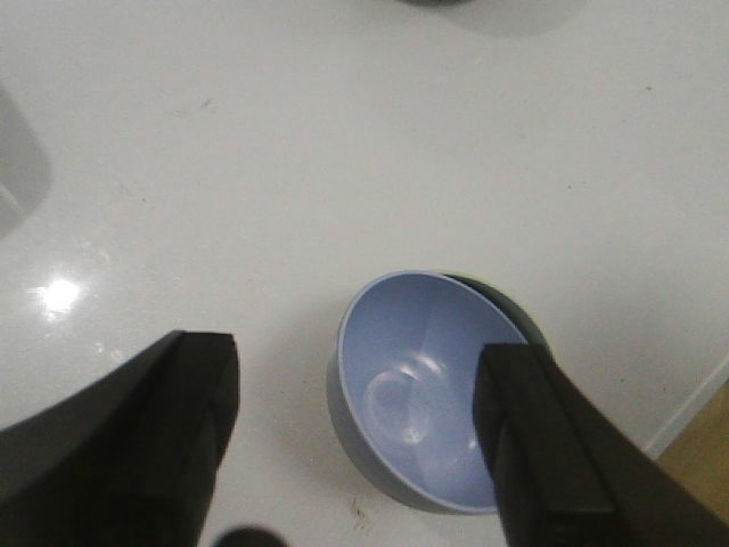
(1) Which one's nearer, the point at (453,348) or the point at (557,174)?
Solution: The point at (453,348)
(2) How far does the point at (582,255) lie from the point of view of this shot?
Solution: 16.5 inches
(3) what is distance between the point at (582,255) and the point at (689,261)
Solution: 3.2 inches
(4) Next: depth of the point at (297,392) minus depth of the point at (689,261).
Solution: -2.3 inches
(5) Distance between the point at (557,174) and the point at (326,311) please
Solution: 8.4 inches
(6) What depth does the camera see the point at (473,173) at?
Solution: 17.3 inches
